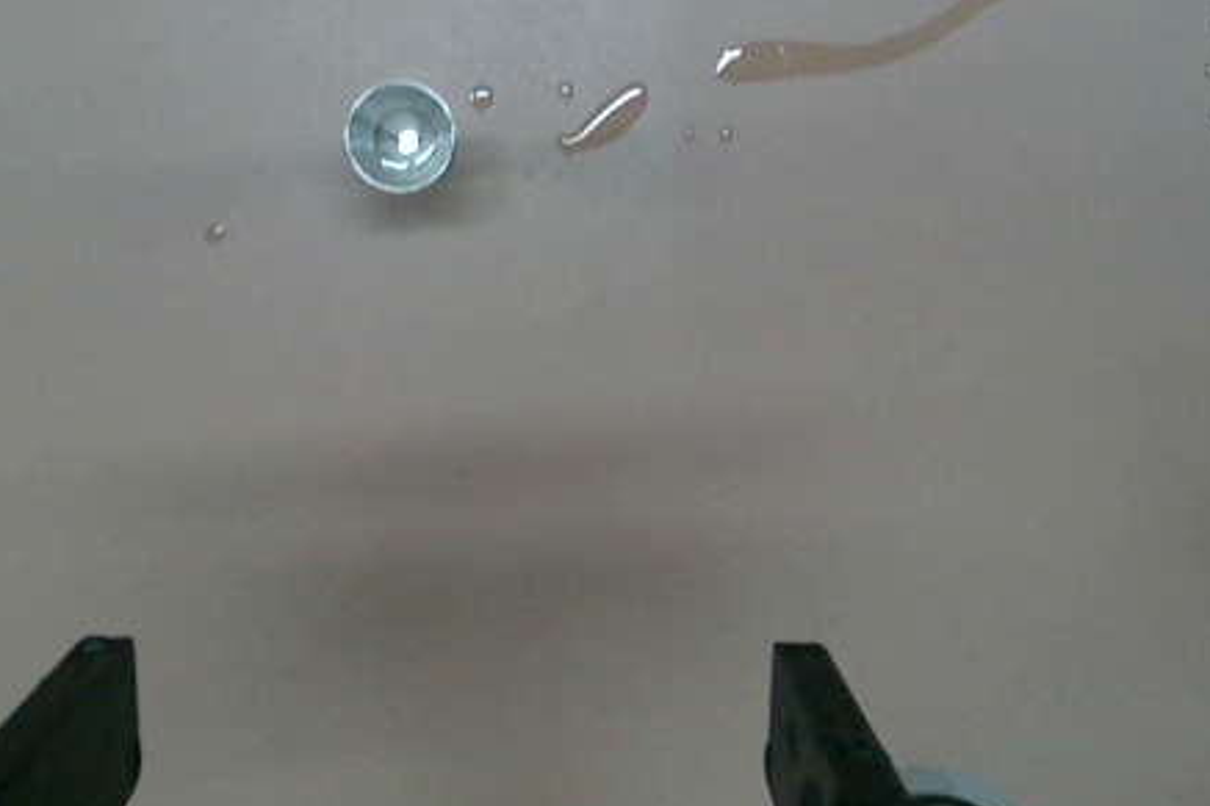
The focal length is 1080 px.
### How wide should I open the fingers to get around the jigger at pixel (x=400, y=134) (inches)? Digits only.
2.2

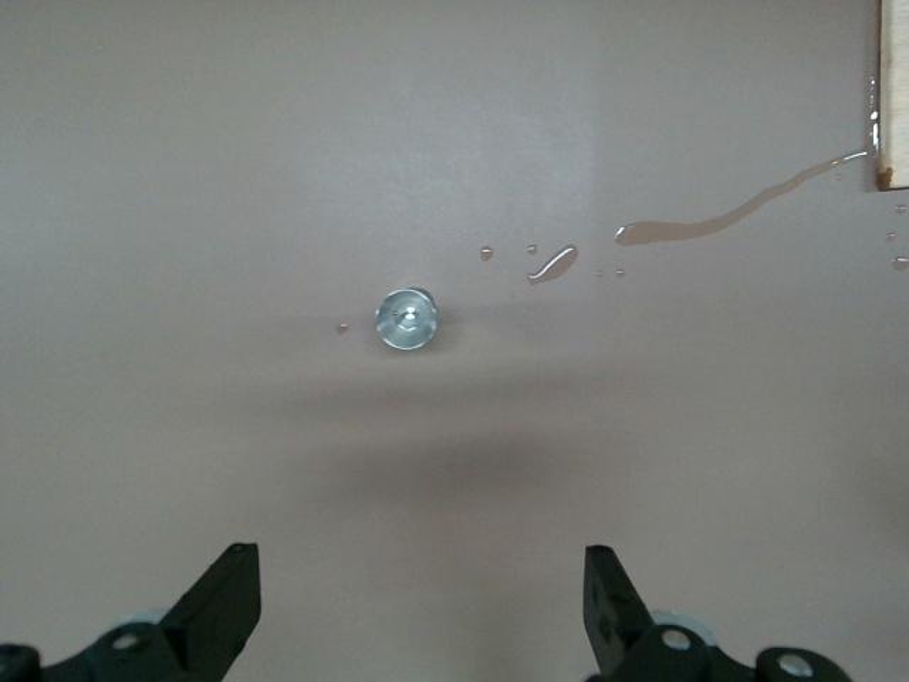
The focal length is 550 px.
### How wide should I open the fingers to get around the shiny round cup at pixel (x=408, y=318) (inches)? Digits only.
2.4

